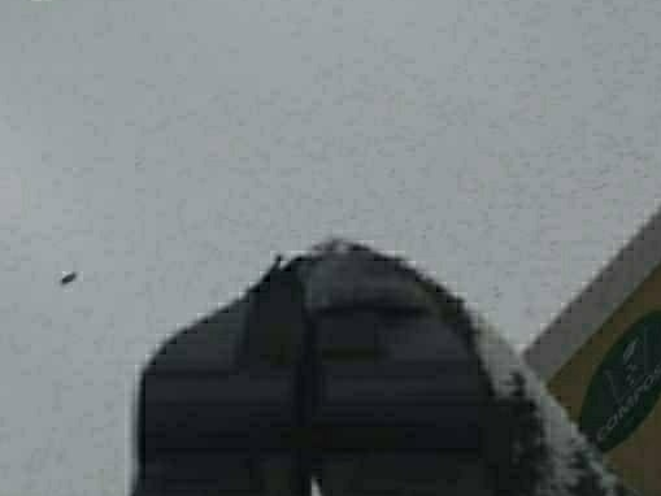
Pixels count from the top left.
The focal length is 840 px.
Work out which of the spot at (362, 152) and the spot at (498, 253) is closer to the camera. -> the spot at (498, 253)
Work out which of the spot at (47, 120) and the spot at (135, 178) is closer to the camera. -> the spot at (135, 178)
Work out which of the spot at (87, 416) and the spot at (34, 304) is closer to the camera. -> the spot at (87, 416)
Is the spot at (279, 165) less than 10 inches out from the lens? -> no
